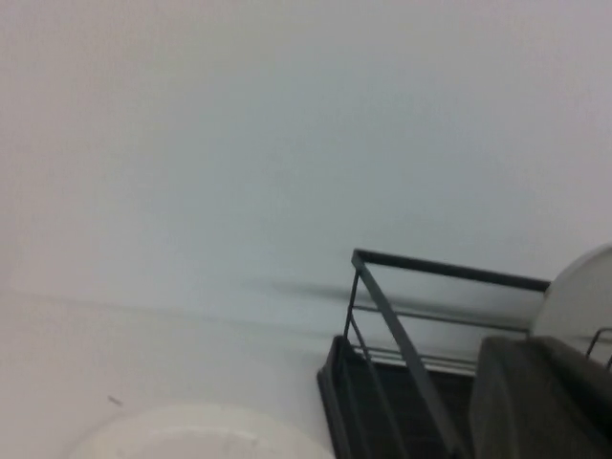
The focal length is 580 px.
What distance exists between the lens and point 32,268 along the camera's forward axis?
1.849 ft

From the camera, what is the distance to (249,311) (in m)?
0.61

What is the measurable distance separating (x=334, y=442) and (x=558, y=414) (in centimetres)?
40.6

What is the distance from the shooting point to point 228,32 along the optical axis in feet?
1.62

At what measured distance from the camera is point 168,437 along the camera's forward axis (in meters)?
0.43

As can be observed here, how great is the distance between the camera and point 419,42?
20.06 inches

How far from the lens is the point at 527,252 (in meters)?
0.60

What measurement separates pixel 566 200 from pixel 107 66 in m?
0.45

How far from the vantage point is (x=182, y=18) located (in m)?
0.49

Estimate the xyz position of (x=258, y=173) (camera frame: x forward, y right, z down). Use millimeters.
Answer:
(544, -41, -65)

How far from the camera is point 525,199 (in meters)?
0.58

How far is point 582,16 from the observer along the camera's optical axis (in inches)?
20.29

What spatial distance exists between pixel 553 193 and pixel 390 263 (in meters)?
0.18

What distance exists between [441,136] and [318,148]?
115 millimetres

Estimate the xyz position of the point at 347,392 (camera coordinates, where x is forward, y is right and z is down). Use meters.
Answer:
(0.506, 0.039, 0.131)

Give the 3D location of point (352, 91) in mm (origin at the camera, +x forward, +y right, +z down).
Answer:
(521, 44, -136)

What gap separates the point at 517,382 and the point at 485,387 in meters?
0.02

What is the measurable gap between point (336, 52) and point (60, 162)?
10.39 inches
